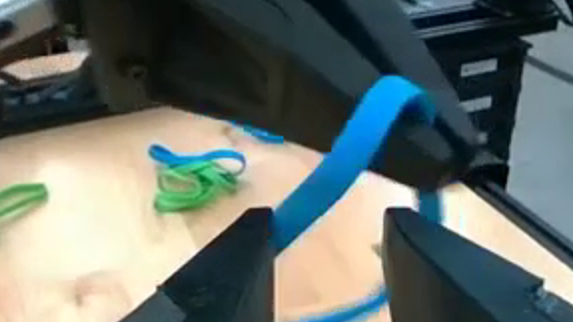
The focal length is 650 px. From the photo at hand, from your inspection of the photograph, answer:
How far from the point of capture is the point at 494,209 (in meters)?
0.414

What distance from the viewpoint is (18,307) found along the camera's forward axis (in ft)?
1.143

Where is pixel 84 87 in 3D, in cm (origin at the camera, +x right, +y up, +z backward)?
(-16.8, 6.2, -53.2)

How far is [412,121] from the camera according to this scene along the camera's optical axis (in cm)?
12.0

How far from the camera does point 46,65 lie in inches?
23.79

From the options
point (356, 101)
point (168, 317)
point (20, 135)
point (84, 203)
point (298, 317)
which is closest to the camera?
point (168, 317)

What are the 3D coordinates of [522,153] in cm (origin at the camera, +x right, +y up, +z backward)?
(74.1, 2.6, -205.3)

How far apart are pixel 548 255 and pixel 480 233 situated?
40 mm

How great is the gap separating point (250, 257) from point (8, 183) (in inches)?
16.49

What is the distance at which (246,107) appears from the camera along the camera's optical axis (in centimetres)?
14.3

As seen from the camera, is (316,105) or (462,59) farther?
(462,59)

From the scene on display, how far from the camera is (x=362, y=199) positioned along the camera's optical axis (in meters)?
0.430

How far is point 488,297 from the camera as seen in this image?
0.074 meters

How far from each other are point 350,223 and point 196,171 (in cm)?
11.8

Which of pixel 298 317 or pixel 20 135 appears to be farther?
pixel 20 135

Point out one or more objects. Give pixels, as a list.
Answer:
- blue rubber band [332, 185]

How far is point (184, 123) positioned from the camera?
0.530 m

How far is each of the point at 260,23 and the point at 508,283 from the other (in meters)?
0.067
